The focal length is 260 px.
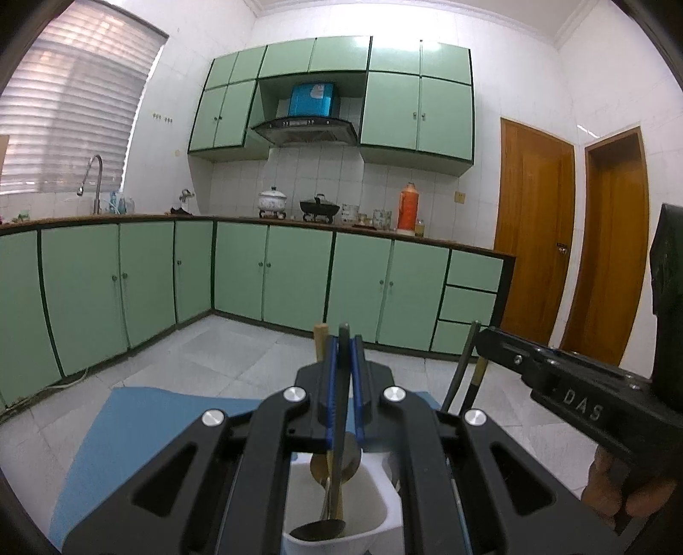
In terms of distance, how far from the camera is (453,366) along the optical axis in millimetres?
1589

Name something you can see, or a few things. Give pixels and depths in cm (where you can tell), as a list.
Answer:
- blue mat [150, 427]: 24.8 cm
- orange flask [408, 205]: 158.2 cm
- thin grey metal spoon [318, 530]
- white utensil holder [376, 491]: 13.4 cm
- wooden handle [320, 337]

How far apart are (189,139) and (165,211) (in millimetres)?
708

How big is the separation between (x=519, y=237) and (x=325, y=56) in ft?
7.21

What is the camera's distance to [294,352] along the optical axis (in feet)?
5.21

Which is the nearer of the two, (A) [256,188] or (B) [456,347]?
(B) [456,347]

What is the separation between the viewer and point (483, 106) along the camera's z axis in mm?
1736

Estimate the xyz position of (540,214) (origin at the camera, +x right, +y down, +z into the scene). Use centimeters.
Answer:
(176.8, -60.1, 181.8)

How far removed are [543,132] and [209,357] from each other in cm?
326.1

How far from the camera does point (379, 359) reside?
1.62 meters

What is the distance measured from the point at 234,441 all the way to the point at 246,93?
239.6cm

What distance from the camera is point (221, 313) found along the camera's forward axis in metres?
1.95

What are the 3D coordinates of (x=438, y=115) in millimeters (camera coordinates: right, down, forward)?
(645, -1129, 1452)

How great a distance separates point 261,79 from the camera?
162.6 cm

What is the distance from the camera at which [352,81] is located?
1.64 meters

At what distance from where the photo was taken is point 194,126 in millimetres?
1798

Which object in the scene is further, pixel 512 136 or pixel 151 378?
pixel 512 136

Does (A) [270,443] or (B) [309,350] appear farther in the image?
(B) [309,350]
